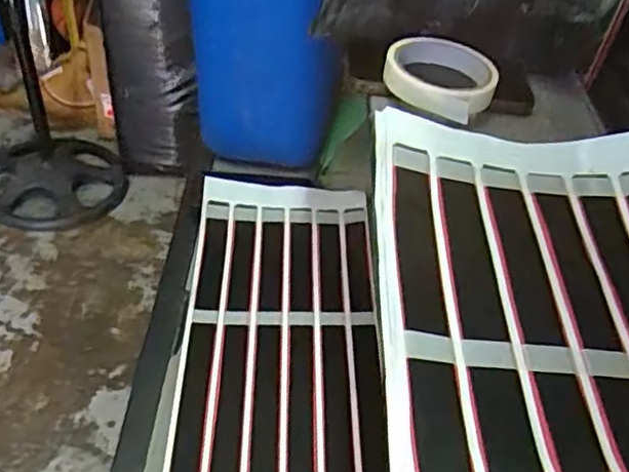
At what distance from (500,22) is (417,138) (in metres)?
0.189

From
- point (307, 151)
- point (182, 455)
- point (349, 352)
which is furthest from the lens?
point (307, 151)

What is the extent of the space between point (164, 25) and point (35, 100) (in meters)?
0.491

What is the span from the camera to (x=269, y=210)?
2.877ft

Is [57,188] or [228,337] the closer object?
[228,337]

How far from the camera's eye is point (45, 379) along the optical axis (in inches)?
64.87

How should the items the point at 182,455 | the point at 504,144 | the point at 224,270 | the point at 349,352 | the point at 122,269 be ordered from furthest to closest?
the point at 122,269, the point at 224,270, the point at 349,352, the point at 182,455, the point at 504,144

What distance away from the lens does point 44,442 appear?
1.515 metres

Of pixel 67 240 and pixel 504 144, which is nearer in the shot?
pixel 504 144

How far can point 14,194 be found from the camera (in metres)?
2.093

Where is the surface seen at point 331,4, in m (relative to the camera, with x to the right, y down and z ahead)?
(0.017, -0.198, 0.587)

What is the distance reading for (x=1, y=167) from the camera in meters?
2.229

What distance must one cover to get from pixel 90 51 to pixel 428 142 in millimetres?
2059

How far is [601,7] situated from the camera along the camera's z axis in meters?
0.595

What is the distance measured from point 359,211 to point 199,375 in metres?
0.300

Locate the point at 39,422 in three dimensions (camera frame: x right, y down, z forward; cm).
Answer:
(-61.4, 42.1, 155.7)

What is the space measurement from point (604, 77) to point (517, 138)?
0.502 ft

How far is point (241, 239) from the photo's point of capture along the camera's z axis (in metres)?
0.855

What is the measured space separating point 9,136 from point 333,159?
182.3 cm

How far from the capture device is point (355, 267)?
82.4 cm

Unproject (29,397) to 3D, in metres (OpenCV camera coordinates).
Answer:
(-0.651, 0.374, 1.596)

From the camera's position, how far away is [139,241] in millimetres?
2020

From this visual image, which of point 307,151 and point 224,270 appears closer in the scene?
point 224,270
